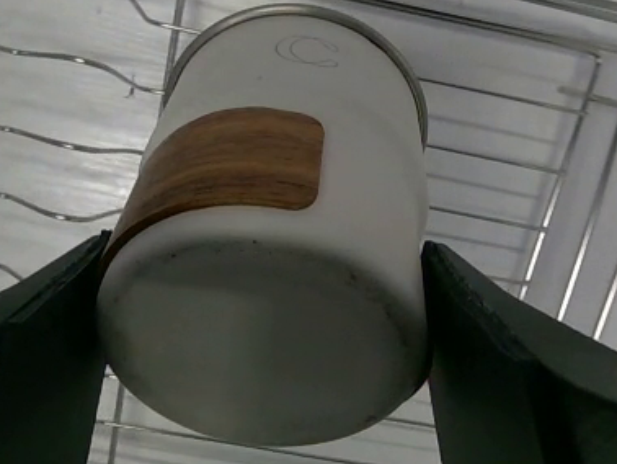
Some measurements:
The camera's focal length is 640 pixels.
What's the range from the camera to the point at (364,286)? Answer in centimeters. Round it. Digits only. 11
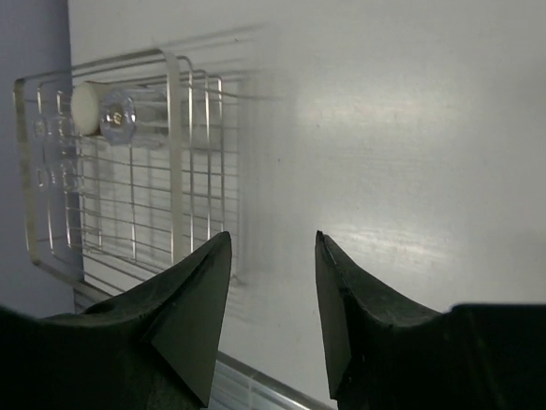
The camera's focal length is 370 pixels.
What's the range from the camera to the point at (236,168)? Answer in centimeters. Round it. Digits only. 47
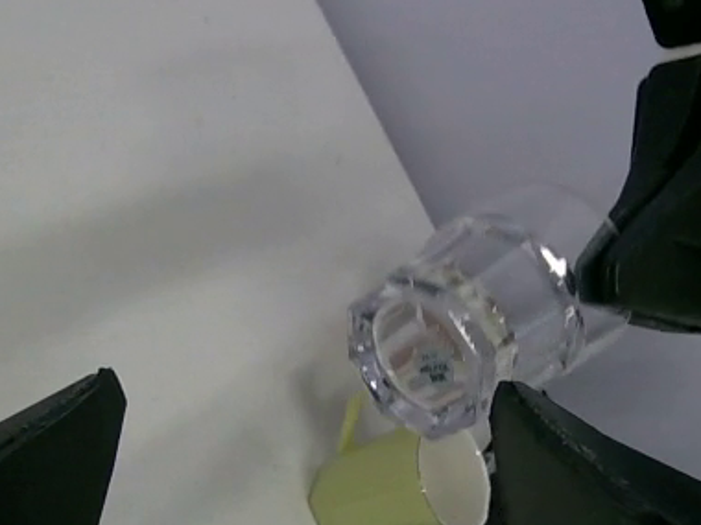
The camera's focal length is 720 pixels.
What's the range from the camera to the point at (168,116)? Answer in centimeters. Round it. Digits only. 57
